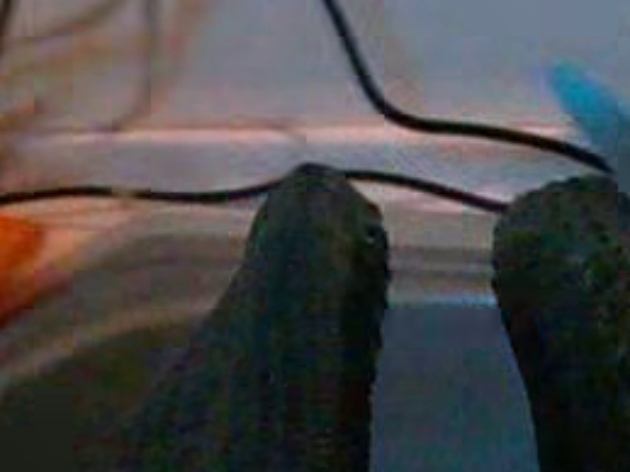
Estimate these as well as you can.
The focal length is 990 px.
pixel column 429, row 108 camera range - 0.443 m.
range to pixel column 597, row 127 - 0.347 m.
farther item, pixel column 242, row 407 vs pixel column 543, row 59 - Pixel column 543, row 59.
